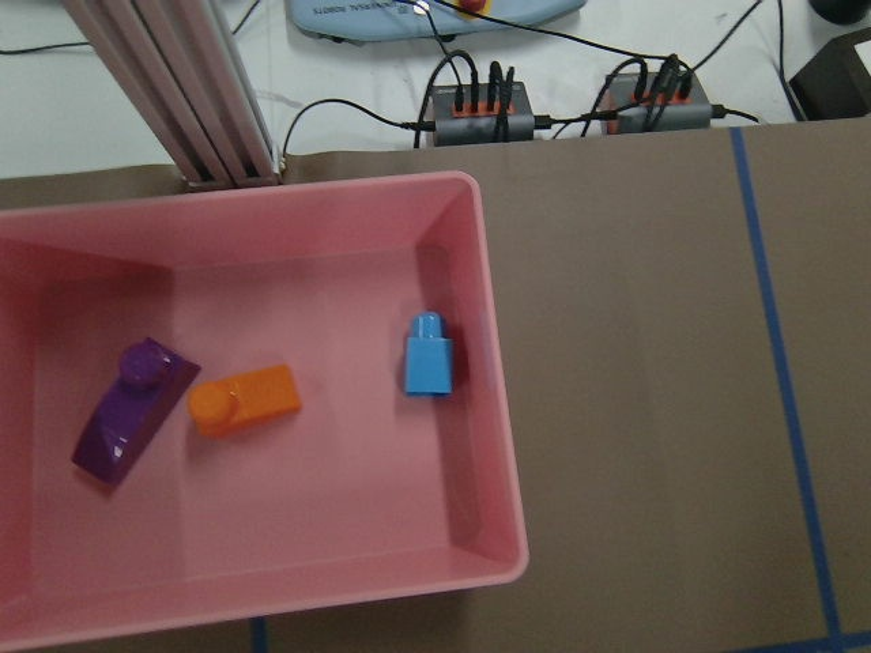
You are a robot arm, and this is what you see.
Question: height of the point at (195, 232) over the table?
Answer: It's 56 mm up.

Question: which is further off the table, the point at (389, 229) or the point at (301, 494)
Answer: The point at (389, 229) is higher.

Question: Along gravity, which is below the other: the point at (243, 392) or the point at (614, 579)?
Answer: The point at (614, 579) is lower.

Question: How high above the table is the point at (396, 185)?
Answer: Its height is 96 mm.

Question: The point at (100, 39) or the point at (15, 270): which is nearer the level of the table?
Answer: It's the point at (15, 270).

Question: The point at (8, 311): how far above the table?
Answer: It's 30 mm up.

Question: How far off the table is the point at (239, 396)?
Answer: It's 41 mm up.

